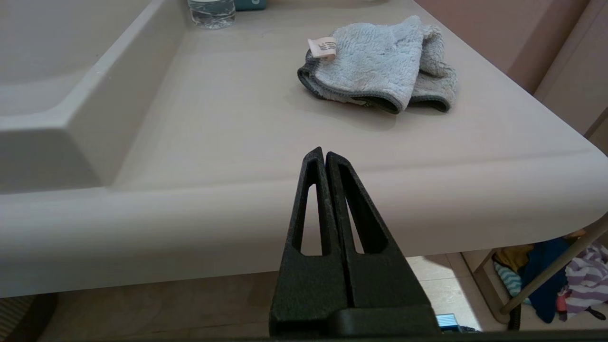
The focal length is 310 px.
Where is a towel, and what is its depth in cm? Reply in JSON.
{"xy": [387, 72], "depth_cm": 26.0}
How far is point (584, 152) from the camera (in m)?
0.234
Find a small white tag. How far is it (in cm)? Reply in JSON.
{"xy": [321, 45], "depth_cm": 26.5}
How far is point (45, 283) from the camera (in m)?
0.217
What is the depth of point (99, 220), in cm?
19.8
